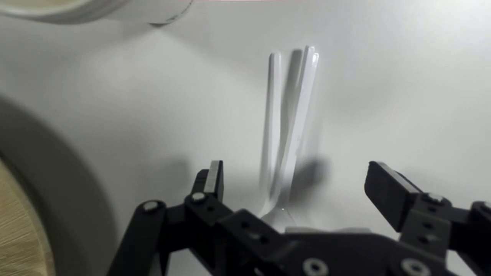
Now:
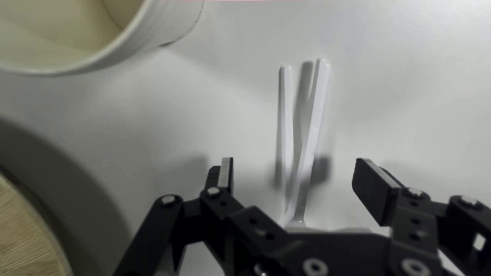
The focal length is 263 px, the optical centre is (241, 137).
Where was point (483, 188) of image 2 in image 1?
[467, 185]
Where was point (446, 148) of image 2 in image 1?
[430, 143]
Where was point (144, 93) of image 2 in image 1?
[136, 73]
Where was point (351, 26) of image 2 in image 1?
[340, 17]
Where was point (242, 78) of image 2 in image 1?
[233, 64]
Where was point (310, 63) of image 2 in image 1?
[299, 51]
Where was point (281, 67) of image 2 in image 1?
[271, 54]
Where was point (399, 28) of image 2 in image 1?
[386, 21]
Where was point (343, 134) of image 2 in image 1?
[330, 124]
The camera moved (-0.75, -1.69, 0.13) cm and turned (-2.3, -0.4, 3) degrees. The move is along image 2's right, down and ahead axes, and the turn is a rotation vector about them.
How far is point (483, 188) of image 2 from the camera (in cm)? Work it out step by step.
In image 1: (467, 185)
Lens distortion: small
Without the rotation = (467, 185) rotated by (2.3, 0.4, -3) degrees = (471, 163)
Shift in y = 163 - 188 = -25 px
Pixels from centre = 163 - 137 = 26 px
Depth = (focal length * move down - pixels from centre * move ahead) / shift = (263 * (-1.69) - 26 * 0.13) / (-25) = (-444.47 - 3.38) / (-25) = -447.85 / (-25) = 17.9 cm
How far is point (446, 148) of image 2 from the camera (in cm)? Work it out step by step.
In image 1: (430, 143)
Lens distortion: small
Without the rotation = (430, 143) rotated by (2.3, 0.4, -3) degrees = (433, 122)
Shift in y = 122 - 148 = -26 px
Pixels from centre = 122 - 137 = -15 px
Depth = (focal length * move down - pixels from centre * move ahead) / shift = (263 * (-1.69) - (-15) * 0.13) / (-26) = (-444.47 - (-1.95)) / (-26) = -442.52 / (-26) = 17.0 cm
